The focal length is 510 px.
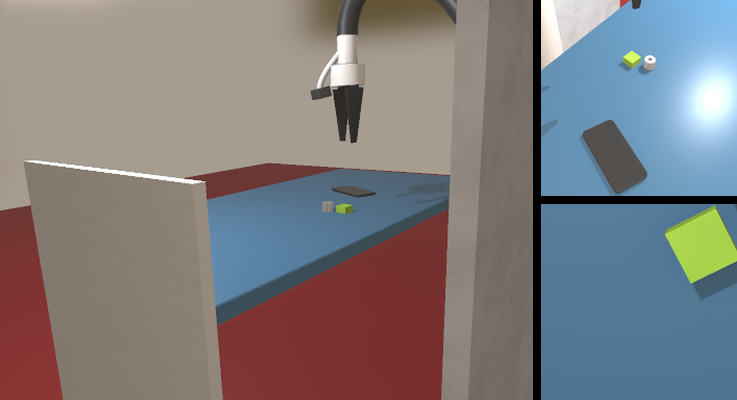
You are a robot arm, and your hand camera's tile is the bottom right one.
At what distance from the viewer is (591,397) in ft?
1.034

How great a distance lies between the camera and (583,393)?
315 millimetres

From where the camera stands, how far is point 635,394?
311 millimetres

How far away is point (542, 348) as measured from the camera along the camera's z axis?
0.310 m

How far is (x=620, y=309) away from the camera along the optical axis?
296mm

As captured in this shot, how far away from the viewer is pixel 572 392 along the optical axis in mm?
316

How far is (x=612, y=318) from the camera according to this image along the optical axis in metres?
0.298
